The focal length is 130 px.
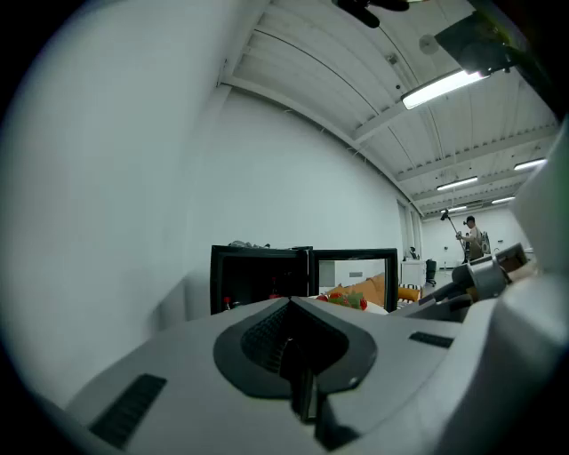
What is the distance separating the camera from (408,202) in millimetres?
3512

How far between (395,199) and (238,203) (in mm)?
3728

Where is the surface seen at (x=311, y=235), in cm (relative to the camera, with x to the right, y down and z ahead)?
(25.1, 6.8, 131.0)

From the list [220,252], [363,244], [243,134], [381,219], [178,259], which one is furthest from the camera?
[381,219]

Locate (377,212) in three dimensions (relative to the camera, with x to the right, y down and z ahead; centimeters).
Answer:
(167.4, -28.4, 218.4)

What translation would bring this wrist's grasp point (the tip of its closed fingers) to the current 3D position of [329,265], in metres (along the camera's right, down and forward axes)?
(0.178, 0.107, 0.443)

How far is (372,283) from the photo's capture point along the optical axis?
51.6 cm

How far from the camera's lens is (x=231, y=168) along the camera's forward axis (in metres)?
1.015

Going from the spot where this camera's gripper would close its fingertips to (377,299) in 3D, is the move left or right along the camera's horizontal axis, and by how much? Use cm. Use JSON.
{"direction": "right", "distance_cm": 40.4}

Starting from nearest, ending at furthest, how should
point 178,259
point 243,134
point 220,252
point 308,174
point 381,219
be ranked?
point 220,252
point 178,259
point 243,134
point 308,174
point 381,219

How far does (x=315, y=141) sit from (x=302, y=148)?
342 mm

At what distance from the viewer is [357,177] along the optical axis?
6.692 feet

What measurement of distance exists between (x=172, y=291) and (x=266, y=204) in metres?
0.941

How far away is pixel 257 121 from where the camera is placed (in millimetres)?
1243

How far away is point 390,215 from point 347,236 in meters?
1.832

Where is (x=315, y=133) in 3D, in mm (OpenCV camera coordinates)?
(422, -1383, 1700)

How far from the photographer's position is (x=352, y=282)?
1.751 ft

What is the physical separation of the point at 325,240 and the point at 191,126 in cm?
170.9

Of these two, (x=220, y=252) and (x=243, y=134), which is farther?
(x=243, y=134)

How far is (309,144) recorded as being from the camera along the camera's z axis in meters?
1.577

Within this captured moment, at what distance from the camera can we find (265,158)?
1.199 m

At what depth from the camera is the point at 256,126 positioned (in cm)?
122.2

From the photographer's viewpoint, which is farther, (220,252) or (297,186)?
(297,186)

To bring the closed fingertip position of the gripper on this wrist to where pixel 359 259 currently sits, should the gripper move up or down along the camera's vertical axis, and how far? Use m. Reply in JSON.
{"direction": "down", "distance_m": 0.080}

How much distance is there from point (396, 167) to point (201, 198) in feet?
12.797

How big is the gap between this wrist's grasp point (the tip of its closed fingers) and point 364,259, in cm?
54.6
